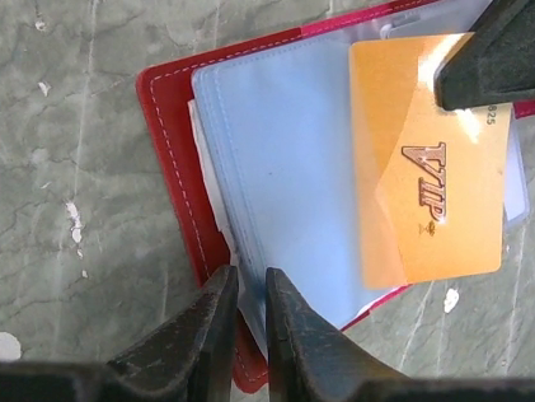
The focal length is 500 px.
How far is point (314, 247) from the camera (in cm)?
15.9
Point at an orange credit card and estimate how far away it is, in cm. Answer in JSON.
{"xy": [428, 163], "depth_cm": 17.0}
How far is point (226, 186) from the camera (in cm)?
14.0
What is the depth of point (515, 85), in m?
0.153
